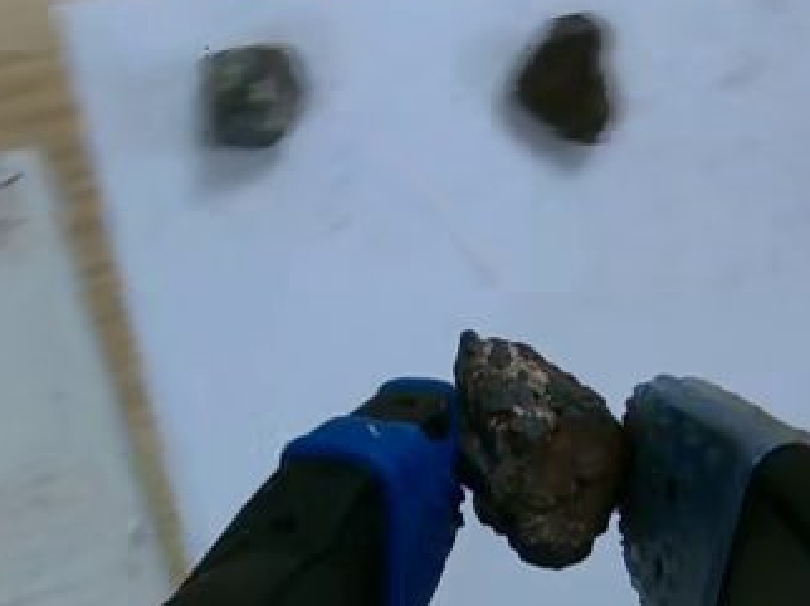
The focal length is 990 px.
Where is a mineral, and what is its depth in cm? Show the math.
Location: (539, 451)
Edge pixels: (539, 353), (539, 564)
Apparent span = 564 − 353 = 211 px
True span ≈ 2.8 cm
Distance = focal length × true span ÷ apparent span = 990 × 2.8 ÷ 211 = 13.1 cm
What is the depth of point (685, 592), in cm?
12.2
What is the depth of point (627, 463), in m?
0.135
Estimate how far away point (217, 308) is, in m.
0.213
